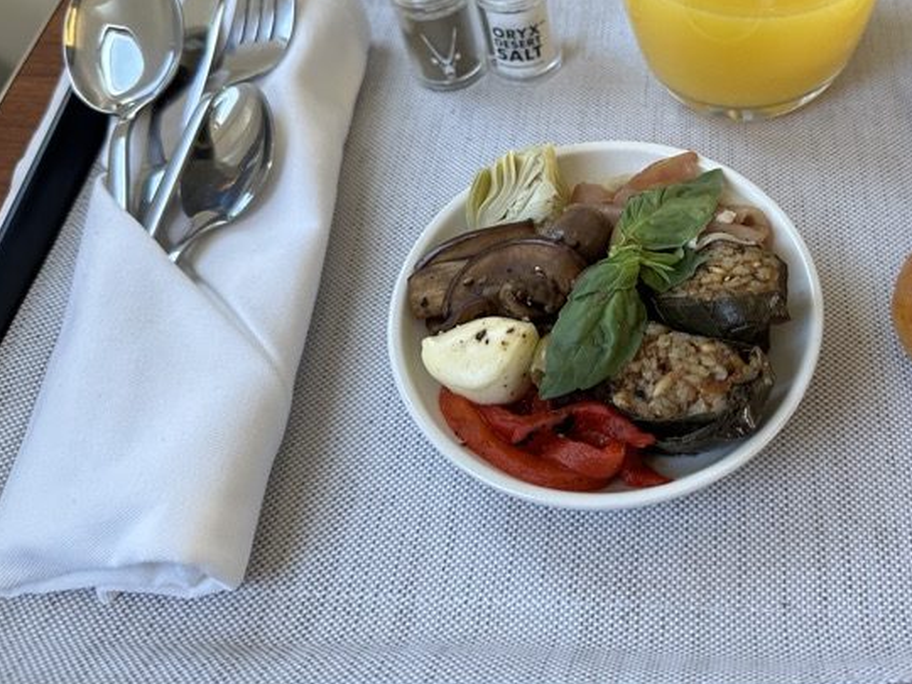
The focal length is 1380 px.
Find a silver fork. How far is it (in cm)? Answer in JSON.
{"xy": [244, 36], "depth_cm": 46.2}
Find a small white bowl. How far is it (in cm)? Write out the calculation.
Location: (686, 466)
Edges: (396, 372), (818, 314)
Size in the image = sqrt((818 - 396)^2 + (372 - 314)^2) = 426 px
Real size ≈ 11.8 cm
Depth = focal length * real size / size in the image = 1380 * 11.8 / 426 = 38.2 cm
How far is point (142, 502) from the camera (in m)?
0.355
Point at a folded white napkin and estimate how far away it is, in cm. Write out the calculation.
Location: (181, 362)
Edges: (59, 590), (358, 2)
Size in the image = sqrt((358 - 59)^2 + (590 - 2)^2) = 660 px
Real size ≈ 18.2 cm
Depth = focal length * real size / size in the image = 1380 * 18.2 / 660 = 38.1 cm
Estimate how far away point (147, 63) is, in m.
0.450
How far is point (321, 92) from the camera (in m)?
0.458
